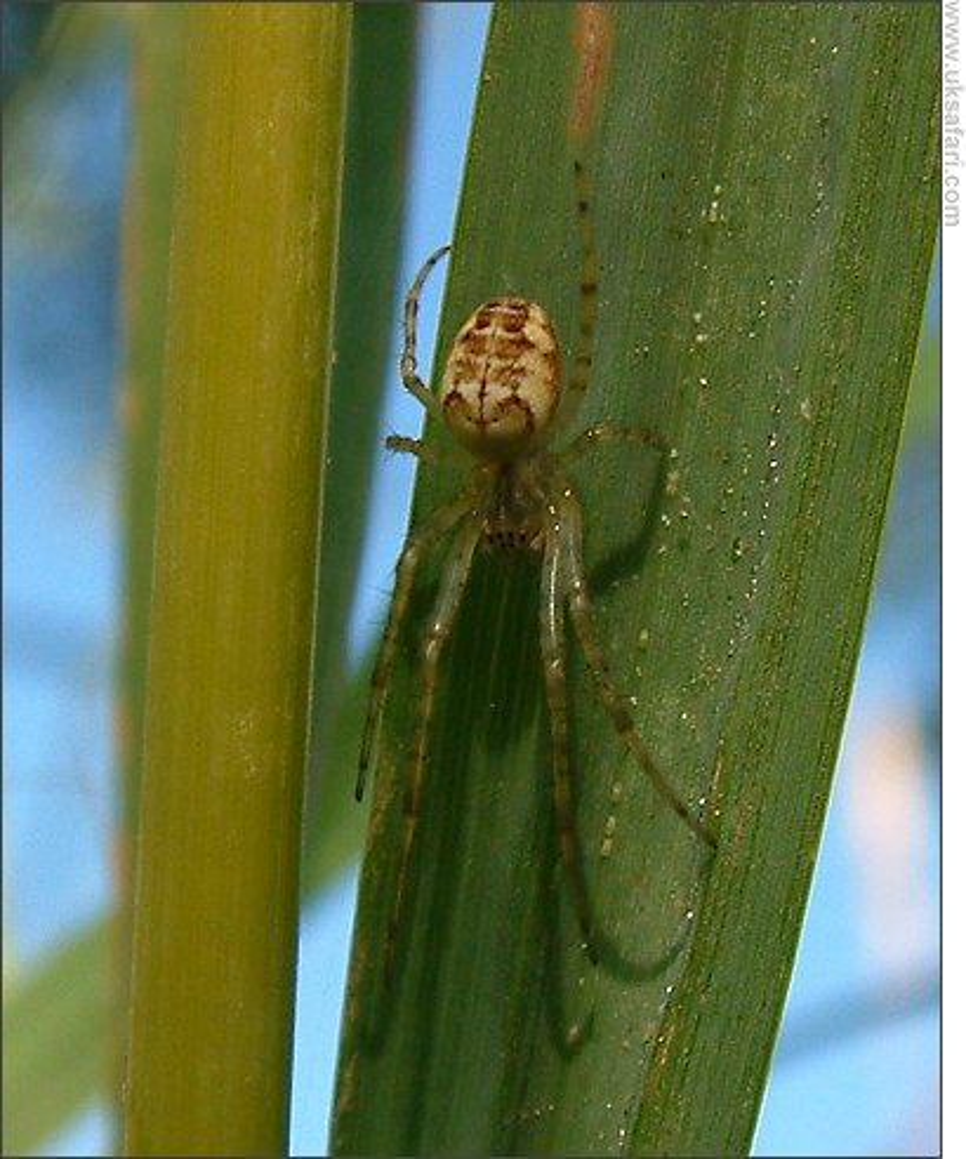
the depth at the spider at column 512, row 521 in m?
0.066 metres
Can you tell how far pixel column 243, row 241 is from the camera in m?
0.045 metres
At what distance from the camera does pixel column 894, row 85 appear in m?
0.051 metres
Using depth, how far is the spider at column 512, row 521 from pixel column 788, row 161 in m?
0.017 metres
